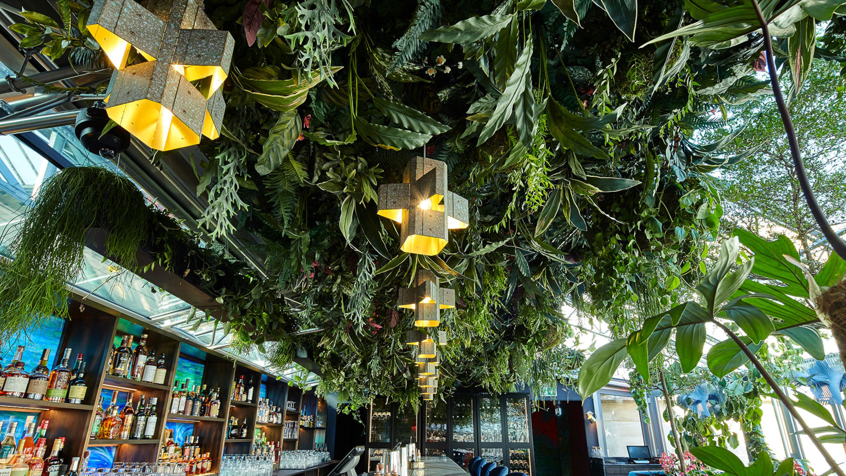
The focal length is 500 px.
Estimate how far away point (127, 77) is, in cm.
79.1
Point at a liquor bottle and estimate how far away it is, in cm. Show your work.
Position in the image: (59, 380)
Endpoints: (53, 401), (68, 348)
Span in pixels = sqrt((68 - 53)^2 + (401 - 348)^2) = 55 px
True span ≈ 32.7 cm
Distance = focal length * true span / span in pixels = 500 * 32.7 / 55 = 297.3 cm
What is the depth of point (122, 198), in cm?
182.8
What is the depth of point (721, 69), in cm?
140.7
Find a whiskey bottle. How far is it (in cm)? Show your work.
Position in the image: (39, 378)
Endpoints: (34, 399), (47, 349)
Span in pixels = sqrt((47 - 34)^2 + (399 - 349)^2) = 52 px
True span ≈ 29.1 cm
Distance = focal length * true span / span in pixels = 500 * 29.1 / 52 = 279.8 cm
